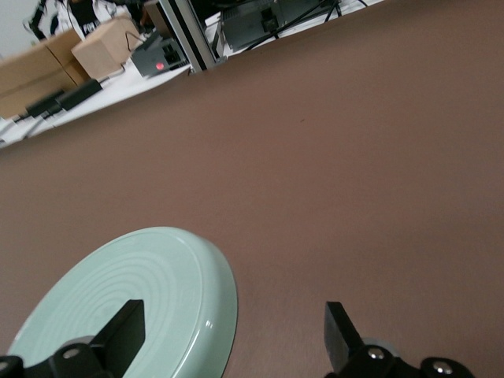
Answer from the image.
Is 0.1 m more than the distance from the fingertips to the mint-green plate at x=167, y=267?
Yes

